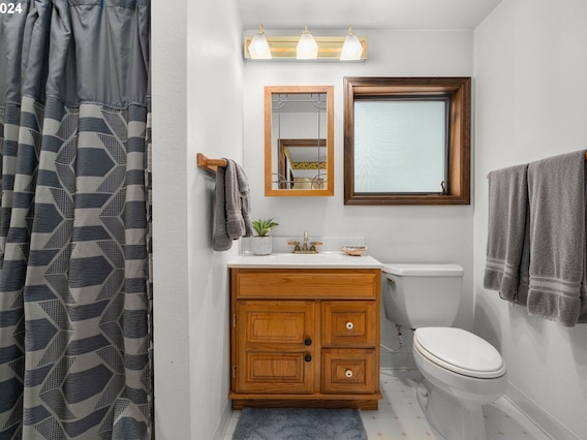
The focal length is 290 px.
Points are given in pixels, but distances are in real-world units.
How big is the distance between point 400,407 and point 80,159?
6.62ft

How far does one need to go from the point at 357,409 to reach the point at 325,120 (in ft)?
6.06

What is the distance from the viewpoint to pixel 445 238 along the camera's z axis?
2047 mm

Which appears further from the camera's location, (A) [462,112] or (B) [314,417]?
(A) [462,112]

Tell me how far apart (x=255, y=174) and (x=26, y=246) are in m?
1.28

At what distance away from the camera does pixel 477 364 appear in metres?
1.22

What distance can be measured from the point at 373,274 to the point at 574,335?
0.93m

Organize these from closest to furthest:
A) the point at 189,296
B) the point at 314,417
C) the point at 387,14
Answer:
the point at 189,296
the point at 314,417
the point at 387,14

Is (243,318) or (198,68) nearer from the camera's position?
(198,68)

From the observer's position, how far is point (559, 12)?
1341mm

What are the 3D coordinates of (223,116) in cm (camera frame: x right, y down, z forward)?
(-36, -55, 154)

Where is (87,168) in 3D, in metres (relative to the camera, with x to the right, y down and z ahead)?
(-0.79, -0.20, 1.14)

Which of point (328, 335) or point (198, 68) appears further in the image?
point (328, 335)

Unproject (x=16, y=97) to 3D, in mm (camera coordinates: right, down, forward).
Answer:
(-1080, -478, 1173)

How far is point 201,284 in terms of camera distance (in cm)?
118

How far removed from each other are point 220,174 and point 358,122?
49.4 inches

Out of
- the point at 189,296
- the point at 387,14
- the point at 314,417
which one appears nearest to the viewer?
the point at 189,296

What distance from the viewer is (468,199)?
2019mm

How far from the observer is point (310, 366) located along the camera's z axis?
1593 millimetres

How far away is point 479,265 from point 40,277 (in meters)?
2.43

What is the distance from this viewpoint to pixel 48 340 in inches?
44.4

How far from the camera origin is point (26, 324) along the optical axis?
1.10m

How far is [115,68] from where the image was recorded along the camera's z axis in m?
1.16
